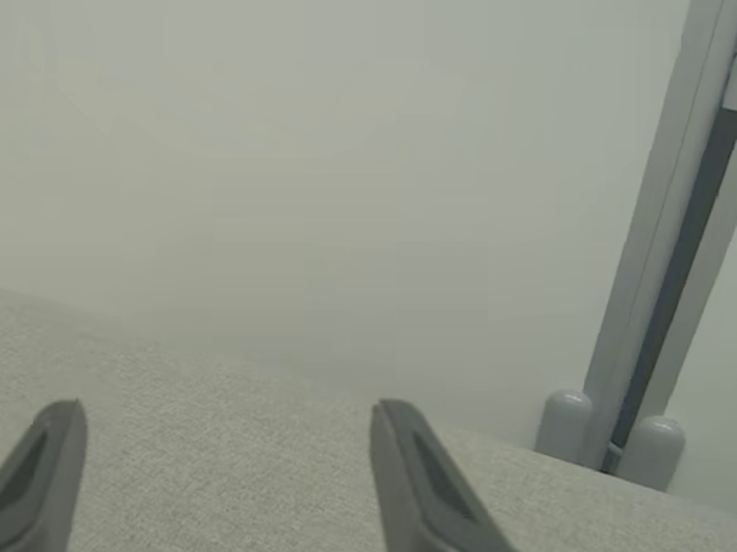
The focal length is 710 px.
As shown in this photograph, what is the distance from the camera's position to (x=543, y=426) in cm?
70.1

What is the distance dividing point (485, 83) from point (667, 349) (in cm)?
26.6

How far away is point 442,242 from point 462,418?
18.3 cm

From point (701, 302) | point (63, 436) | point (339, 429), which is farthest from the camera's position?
point (701, 302)

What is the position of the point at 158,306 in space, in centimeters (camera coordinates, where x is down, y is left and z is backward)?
(3.7, 26.2, -85.9)

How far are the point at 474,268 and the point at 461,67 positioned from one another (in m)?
0.173

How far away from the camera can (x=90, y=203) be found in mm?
845

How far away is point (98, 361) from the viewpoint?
16.01 inches

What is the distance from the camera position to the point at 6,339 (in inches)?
16.51

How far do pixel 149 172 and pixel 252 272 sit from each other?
0.168m

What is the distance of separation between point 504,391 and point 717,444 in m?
0.175

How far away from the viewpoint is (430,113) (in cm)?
65.2

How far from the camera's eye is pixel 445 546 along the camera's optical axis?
0.261 feet

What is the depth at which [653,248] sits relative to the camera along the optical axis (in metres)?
0.626

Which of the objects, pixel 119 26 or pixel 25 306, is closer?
pixel 25 306

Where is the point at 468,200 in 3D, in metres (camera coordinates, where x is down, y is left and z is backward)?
(-0.064, -0.083, -0.664)

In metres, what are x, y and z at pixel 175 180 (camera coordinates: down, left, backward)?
(-0.108, 0.216, -0.783)

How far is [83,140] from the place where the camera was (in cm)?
81.7

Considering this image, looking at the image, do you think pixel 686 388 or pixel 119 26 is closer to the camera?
pixel 686 388

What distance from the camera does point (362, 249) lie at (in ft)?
2.366

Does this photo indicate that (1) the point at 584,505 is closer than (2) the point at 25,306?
Yes

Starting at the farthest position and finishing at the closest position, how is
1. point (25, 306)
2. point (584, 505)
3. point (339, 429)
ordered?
point (25, 306) > point (339, 429) > point (584, 505)

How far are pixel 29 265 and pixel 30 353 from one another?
595mm
